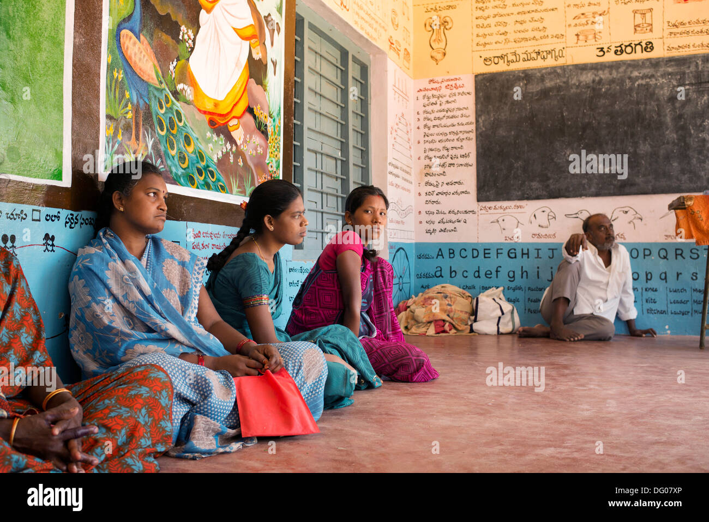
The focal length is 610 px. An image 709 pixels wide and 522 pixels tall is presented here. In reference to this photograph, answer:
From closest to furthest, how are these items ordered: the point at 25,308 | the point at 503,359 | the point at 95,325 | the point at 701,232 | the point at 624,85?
the point at 25,308 < the point at 95,325 < the point at 503,359 < the point at 701,232 < the point at 624,85

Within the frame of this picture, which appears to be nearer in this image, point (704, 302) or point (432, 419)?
point (432, 419)

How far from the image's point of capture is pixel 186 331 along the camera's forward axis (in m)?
2.30

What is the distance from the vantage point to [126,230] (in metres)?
2.34

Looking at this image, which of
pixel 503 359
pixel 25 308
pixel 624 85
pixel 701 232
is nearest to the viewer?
pixel 25 308

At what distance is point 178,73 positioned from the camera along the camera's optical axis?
9.96 ft

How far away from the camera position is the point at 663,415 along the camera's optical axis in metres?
2.50

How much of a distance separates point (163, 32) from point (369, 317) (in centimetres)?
184

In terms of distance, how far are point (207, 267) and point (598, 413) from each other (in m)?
1.81

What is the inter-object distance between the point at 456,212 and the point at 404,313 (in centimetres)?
130

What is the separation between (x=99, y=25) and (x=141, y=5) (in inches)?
13.5

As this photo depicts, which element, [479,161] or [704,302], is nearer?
[704,302]

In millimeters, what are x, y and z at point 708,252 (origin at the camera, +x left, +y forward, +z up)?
(-2787, 4816, 67)

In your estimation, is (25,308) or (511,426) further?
(511,426)

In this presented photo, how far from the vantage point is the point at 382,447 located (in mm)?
2059

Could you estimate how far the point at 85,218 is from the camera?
94.7 inches

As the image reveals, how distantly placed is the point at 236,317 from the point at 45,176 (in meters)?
0.96

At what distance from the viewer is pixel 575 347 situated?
16.1 feet

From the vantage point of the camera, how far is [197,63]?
3188mm

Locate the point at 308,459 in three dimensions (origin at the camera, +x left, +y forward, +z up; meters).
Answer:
(0.14, 1.92, -0.62)

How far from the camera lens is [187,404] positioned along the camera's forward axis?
204 centimetres

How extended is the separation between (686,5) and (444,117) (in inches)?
98.7

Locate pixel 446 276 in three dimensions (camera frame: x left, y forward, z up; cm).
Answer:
(-100, 662, -17)
